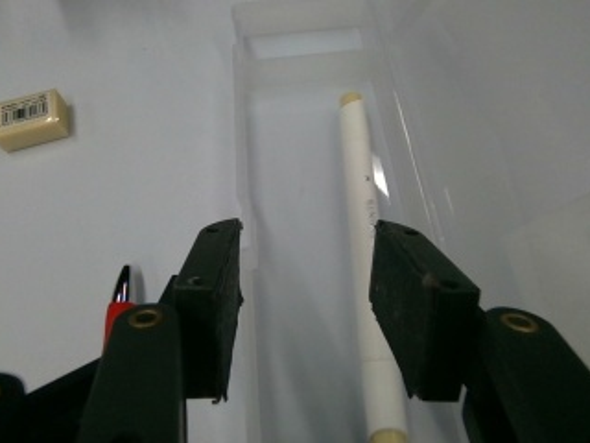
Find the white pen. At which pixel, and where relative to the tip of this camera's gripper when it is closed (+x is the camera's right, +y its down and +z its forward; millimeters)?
(362,250), offset (24, 4, 39)

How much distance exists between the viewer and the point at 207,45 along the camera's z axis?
0.729 ft

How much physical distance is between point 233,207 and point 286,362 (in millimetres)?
69

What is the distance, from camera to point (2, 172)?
18.5 cm

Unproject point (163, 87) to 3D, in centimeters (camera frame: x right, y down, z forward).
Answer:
(-7.0, -7.1, 20.8)

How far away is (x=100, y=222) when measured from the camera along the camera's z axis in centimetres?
17.3

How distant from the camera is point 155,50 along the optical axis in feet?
0.724

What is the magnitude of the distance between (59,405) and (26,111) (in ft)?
0.585

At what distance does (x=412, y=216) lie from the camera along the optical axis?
6.85 inches

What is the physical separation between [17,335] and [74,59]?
0.154m

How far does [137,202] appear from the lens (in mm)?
178

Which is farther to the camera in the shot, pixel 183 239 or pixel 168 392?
pixel 183 239

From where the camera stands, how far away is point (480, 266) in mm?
164

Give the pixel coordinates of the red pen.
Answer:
(118, 305)

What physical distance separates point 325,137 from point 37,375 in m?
0.157

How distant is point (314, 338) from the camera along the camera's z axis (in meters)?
0.152

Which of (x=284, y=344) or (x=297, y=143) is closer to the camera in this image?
(x=284, y=344)

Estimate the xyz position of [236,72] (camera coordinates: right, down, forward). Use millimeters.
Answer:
(-31, -79, 211)

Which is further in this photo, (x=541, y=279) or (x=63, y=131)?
(x=63, y=131)
